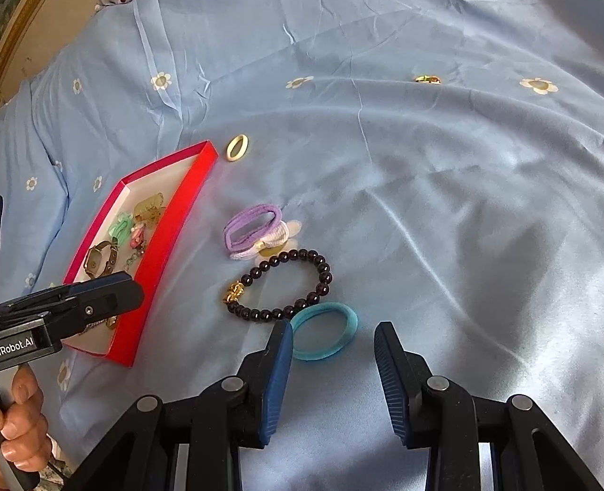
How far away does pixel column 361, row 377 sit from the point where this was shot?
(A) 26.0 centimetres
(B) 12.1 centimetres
(B) 12.1 centimetres
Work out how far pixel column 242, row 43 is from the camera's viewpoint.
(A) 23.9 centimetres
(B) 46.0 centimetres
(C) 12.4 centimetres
(B) 46.0 centimetres
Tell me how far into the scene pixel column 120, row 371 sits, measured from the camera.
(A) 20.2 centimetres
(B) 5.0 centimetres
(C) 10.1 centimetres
(A) 20.2 centimetres
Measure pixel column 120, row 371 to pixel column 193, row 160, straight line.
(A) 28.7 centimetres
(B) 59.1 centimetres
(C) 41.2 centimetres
(A) 28.7 centimetres
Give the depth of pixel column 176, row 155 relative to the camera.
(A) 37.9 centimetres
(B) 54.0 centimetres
(A) 37.9 centimetres
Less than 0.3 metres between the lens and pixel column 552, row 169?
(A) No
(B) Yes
(B) Yes
